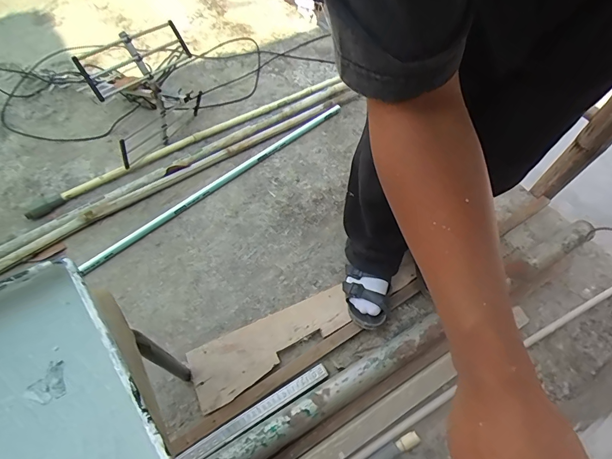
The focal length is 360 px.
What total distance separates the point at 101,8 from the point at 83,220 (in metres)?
1.339

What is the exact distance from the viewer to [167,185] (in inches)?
44.53

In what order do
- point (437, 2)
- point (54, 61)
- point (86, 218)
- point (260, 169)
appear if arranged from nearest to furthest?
point (437, 2)
point (86, 218)
point (260, 169)
point (54, 61)

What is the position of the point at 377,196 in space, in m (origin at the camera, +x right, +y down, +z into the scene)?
(0.151, -0.070, 0.764)

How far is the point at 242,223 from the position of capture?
1072 millimetres

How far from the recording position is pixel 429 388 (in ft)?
2.653

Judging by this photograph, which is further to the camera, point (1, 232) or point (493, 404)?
point (1, 232)

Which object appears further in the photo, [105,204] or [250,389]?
[105,204]

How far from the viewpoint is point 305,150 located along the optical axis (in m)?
1.275

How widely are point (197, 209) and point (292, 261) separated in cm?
33.0

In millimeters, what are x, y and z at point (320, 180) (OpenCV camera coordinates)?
(47, -159, 1180)

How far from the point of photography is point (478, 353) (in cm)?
25.6

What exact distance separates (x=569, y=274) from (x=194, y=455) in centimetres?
106.7

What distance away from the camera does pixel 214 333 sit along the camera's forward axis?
0.897 m

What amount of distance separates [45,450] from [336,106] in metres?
1.308

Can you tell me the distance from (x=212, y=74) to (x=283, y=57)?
32.5 cm

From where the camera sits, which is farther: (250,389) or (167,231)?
(167,231)

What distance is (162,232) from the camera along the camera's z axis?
1.044 meters

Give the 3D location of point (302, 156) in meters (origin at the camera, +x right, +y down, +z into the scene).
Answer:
(-0.011, -0.255, 1.263)

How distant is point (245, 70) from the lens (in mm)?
1536

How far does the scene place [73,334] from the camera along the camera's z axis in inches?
13.76

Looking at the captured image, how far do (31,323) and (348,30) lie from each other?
382mm

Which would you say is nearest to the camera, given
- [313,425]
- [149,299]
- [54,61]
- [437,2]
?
[437,2]
